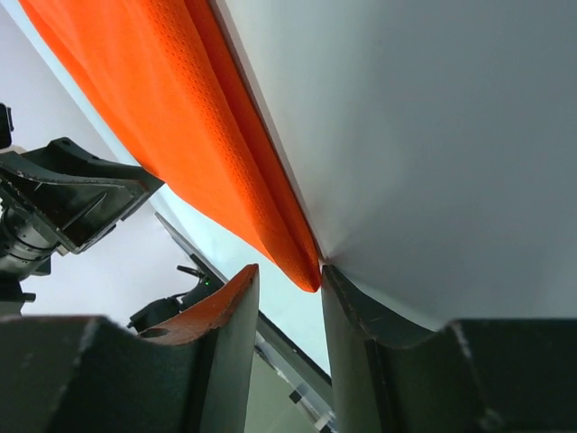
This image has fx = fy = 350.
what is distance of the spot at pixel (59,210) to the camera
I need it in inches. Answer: The spot at pixel (59,210) sits about 12.0in away.
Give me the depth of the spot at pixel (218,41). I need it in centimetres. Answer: It's 11.1cm away.
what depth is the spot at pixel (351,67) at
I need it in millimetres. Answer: Depth: 83mm.
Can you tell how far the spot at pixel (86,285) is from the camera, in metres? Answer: About 0.794m from the camera.
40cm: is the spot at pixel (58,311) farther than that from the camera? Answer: Yes
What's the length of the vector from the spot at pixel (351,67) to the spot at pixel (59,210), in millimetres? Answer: Around 311mm.
